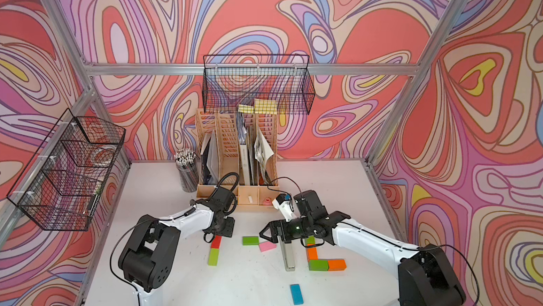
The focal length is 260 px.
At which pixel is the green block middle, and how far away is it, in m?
(247, 240), 0.959 m
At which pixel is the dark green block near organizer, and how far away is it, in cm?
(314, 265), 90.2 cm
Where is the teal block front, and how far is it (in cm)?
(296, 295), 83.2 cm
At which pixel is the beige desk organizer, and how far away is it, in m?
(240, 151), 0.876 m
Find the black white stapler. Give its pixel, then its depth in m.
(288, 248), 0.906 m
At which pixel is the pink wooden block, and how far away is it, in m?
(264, 247), 0.940 m
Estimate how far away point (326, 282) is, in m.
0.87
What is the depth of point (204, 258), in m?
0.92
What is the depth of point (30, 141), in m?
0.69
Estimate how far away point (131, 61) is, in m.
0.91
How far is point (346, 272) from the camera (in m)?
0.89
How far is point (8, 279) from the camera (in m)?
0.62
